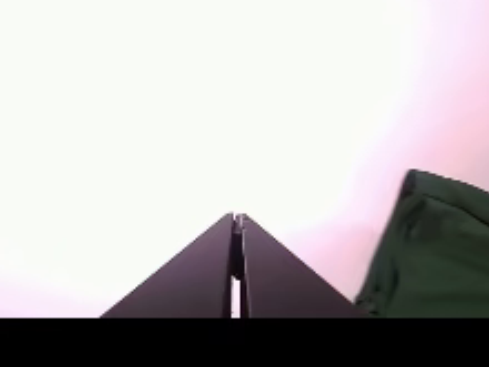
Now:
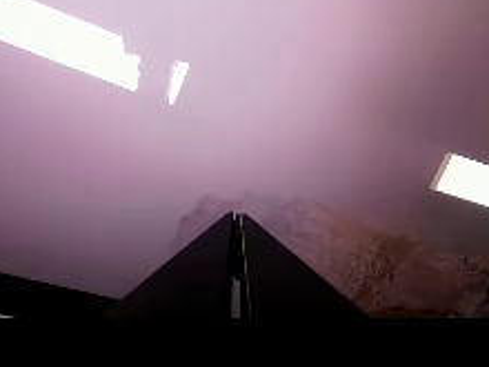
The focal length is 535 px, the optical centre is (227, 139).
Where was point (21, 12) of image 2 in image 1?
out of view
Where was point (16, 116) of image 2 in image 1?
out of view
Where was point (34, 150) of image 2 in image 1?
out of view
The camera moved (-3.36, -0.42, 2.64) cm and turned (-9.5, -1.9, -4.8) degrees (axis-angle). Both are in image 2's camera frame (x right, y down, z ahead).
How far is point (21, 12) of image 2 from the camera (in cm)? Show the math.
In image 1: out of view, so can't triangulate
Estimated depth ~ 37.5 cm
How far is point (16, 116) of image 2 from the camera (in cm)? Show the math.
In image 1: out of view, so can't triangulate
Estimated depth ~ 40.1 cm
